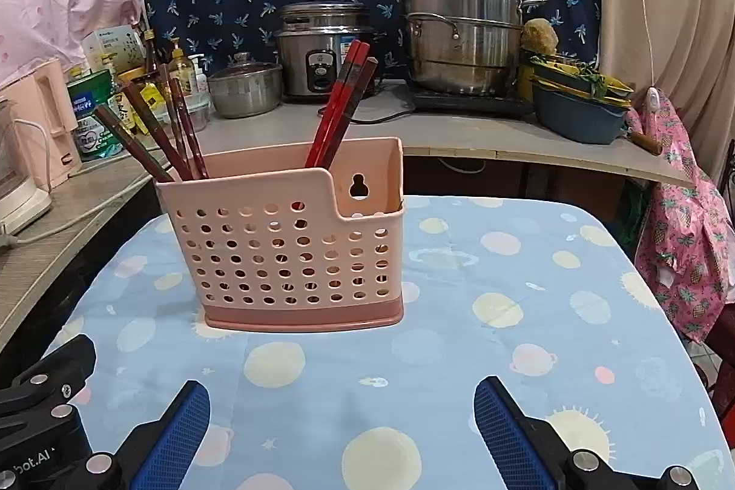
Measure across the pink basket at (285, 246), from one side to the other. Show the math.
True span ≈ 16.0 cm
Edge pixels: (277, 145), (290, 331)
Apparent span = √((290 - 277)² + (331 - 145)²) = 186 px
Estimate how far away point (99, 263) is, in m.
0.53
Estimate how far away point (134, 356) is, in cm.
31.3
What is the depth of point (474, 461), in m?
0.22
